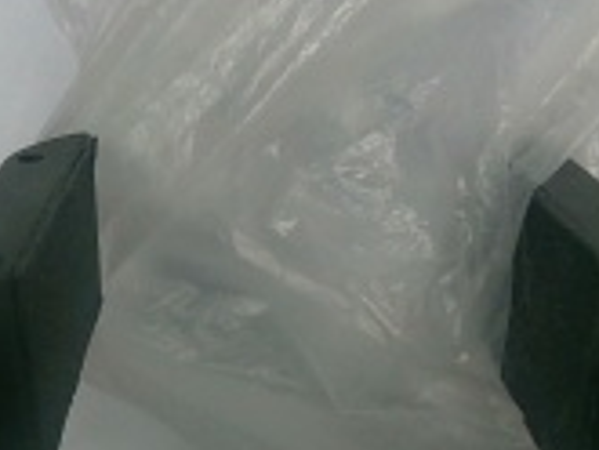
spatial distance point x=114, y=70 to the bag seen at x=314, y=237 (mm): 43
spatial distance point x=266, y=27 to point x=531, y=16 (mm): 39
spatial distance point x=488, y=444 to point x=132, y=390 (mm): 55
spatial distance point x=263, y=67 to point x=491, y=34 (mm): 34
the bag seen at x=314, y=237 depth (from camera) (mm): 121
